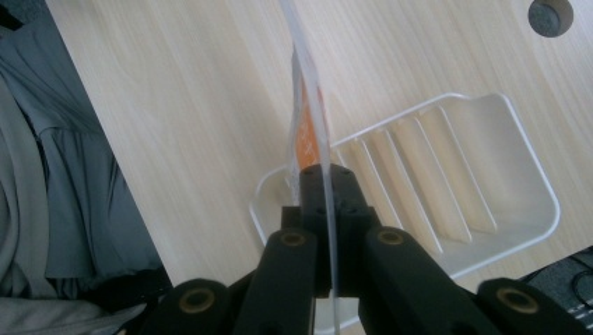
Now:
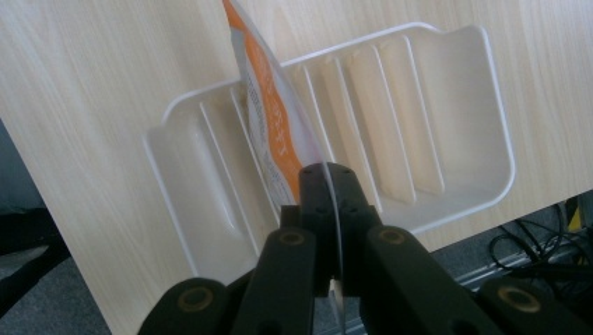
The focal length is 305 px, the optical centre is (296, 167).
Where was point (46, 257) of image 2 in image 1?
[144, 313]
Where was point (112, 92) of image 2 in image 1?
[211, 173]
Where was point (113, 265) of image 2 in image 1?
hidden
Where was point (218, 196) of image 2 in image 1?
hidden
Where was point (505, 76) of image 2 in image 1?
[537, 120]
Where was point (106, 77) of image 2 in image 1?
[207, 162]
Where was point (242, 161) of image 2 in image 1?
hidden
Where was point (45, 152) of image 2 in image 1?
[164, 224]
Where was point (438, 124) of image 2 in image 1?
[481, 171]
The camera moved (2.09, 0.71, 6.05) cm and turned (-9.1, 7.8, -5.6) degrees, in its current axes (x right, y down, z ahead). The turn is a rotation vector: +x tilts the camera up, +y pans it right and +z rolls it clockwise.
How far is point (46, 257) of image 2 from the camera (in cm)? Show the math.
In image 1: (144, 313)
Lens distortion: small
Corrected for the turn = (144, 313) rotated by (9.1, -7.8, 5.6) degrees = (87, 249)
Shift in x = 87 − 46 = 41 px
Pixels from centre = 87 − 296 = -209 px
Depth = (focal length × move right − pixels from centre × move ahead) ÷ shift = (305 × 2.09 − (-209) × 6.05) ÷ 41 = (637.45 − (-1264.45)) ÷ 41 = 1901.9 ÷ 41 = 46.4 cm
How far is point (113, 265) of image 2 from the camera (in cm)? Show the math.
In image 1: hidden, so can't triangulate
Estimated depth ≈ 28.0 cm
